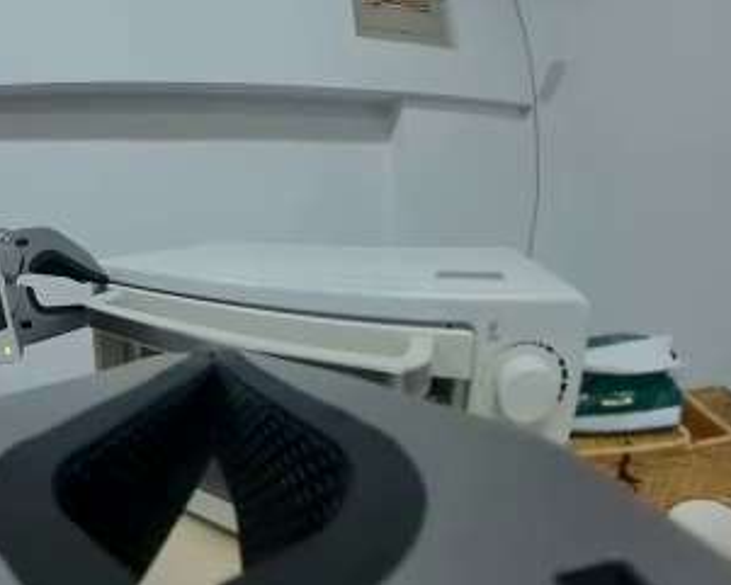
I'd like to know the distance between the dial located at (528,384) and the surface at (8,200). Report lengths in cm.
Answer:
139.6cm
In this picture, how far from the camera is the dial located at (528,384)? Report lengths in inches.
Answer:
9.7in
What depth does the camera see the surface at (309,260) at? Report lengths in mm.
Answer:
394mm
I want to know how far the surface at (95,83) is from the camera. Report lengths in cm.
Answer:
77.0cm
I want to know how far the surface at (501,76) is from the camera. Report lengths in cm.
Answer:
145.8cm
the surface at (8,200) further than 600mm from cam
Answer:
yes
